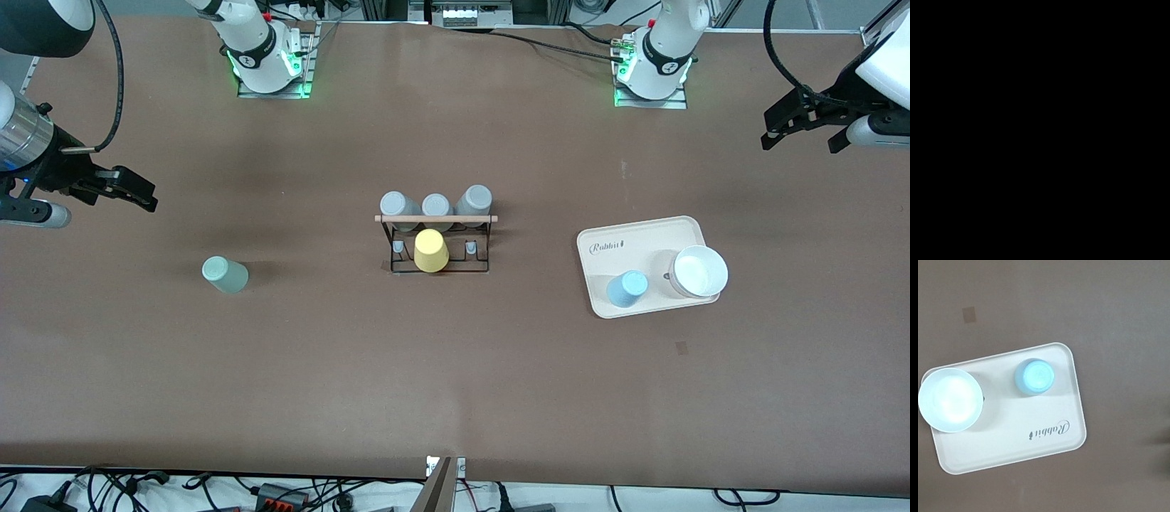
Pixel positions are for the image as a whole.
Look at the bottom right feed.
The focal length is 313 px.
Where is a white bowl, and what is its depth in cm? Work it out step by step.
Pixel: (949, 399)
Opposite edges: (918, 400), (983, 400)
Apparent size = 983 - 918 = 65 px
Physical size ~ 11.9 cm
Depth = focal length * physical size / apparent size = 313 * 11.9 / 65 = 57.3 cm
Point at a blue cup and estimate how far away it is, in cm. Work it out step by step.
Pixel: (1034, 376)
Opposite edges: (1014, 376), (1054, 376)
Apparent size = 1054 - 1014 = 40 px
Physical size ~ 7.5 cm
Depth = focal length * physical size / apparent size = 313 * 7.5 / 40 = 58.7 cm
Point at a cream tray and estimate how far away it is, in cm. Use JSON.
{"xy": [1017, 439], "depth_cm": 63.8}
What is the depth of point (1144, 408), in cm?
63.9
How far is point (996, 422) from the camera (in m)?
0.634
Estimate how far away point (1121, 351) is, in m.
0.627
